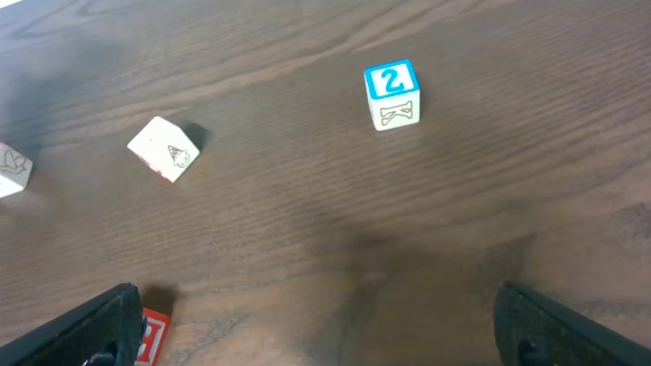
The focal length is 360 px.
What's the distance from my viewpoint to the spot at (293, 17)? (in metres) approximately 0.333 metres
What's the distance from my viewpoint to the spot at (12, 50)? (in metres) approximately 0.418 metres
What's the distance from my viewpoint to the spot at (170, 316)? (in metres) approximately 0.206 metres
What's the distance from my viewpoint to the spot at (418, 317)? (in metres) approximately 0.179 metres
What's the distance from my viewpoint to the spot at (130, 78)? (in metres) approximately 0.336 metres
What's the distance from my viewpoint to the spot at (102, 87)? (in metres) approximately 0.338 metres
